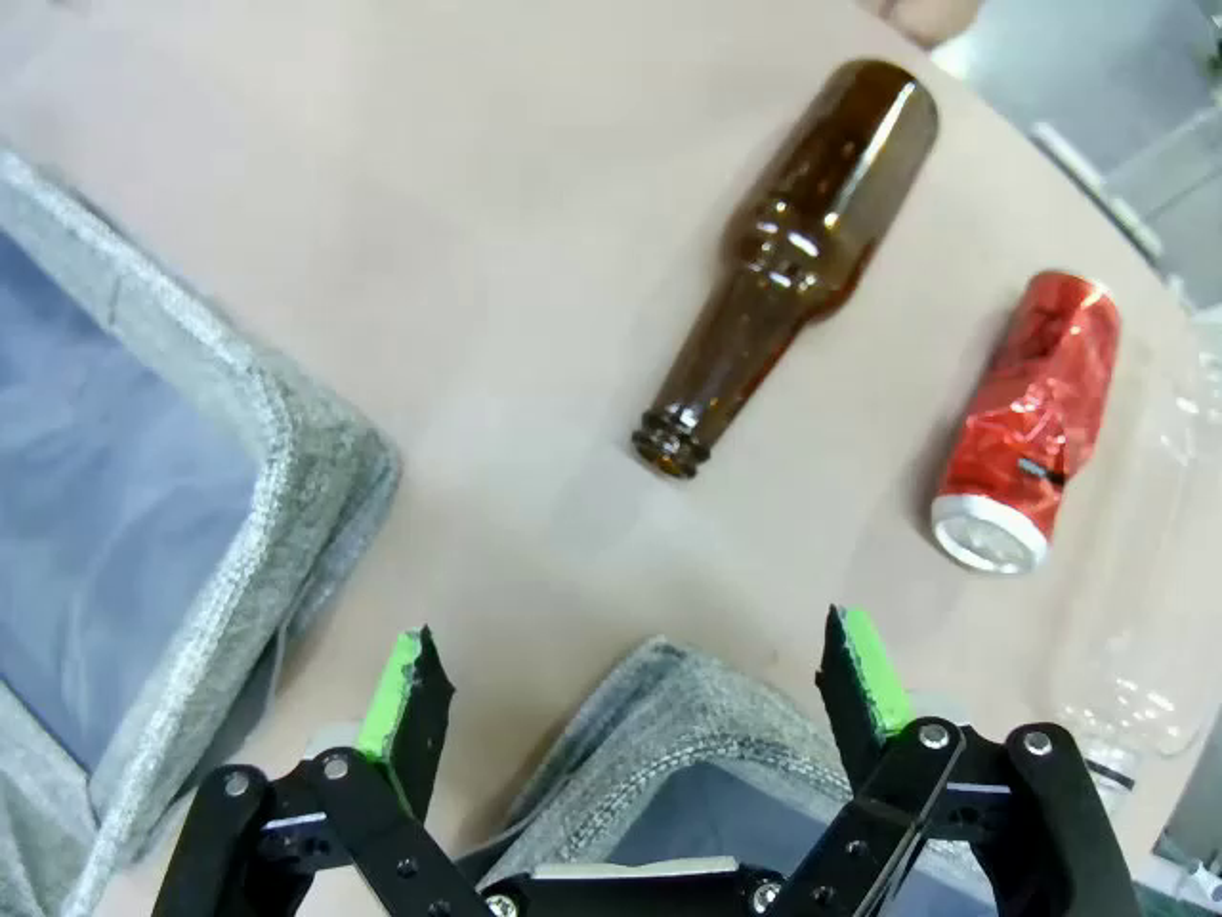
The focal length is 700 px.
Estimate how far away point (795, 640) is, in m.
0.258
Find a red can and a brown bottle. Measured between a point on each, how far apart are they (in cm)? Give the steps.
Red can: pixel (1024, 421), depth ≈ 23.3 cm
Brown bottle: pixel (793, 260), depth ≈ 22.6 cm
Gap across the image ≈ 10.9 cm
Depth gap = 23.3 − 22.6 = 0.7 cm
Straight-line distance = √(gap across the image² + depth gap²) = √(10.9² + 0.7²) = 10.9 cm
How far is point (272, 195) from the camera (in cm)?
24.8
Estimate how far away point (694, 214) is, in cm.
26.9
